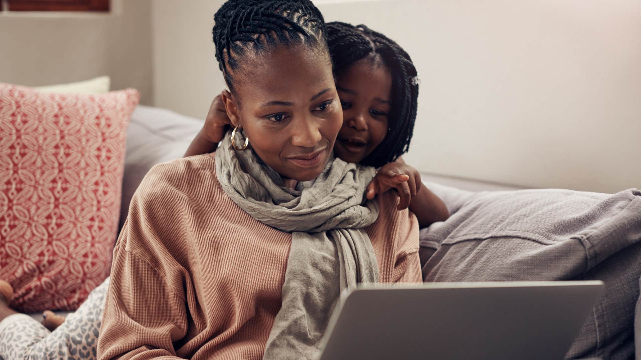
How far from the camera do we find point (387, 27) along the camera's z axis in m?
1.60

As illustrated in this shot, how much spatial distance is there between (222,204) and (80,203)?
2.25 ft

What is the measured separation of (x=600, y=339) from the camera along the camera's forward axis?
847 millimetres

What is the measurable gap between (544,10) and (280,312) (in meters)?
0.92

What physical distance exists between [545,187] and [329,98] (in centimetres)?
69

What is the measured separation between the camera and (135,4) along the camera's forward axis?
105 inches

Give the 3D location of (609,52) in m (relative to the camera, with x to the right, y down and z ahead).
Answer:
(0.62, -0.27, 1.18)

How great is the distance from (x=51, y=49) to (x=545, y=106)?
214 cm

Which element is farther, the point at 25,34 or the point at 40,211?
the point at 25,34

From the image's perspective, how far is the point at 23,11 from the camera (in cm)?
241

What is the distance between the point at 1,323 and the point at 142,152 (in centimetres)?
67

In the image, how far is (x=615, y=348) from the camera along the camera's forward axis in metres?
0.85

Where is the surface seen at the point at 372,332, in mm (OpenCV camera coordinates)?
(58, 171, 619)

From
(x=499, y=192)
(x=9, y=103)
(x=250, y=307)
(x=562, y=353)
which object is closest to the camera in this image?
(x=562, y=353)

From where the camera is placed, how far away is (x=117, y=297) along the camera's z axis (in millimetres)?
901

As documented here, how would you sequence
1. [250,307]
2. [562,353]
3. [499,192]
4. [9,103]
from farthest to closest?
[9,103] → [499,192] → [250,307] → [562,353]

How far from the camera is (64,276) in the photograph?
4.68ft

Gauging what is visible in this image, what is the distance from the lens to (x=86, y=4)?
2.58 m

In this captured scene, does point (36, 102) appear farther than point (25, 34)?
No

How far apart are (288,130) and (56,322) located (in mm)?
832

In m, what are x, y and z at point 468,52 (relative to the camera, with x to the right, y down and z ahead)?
(0.38, -0.33, 1.43)

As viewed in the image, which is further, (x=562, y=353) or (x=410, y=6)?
(x=410, y=6)

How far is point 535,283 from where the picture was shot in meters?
0.62
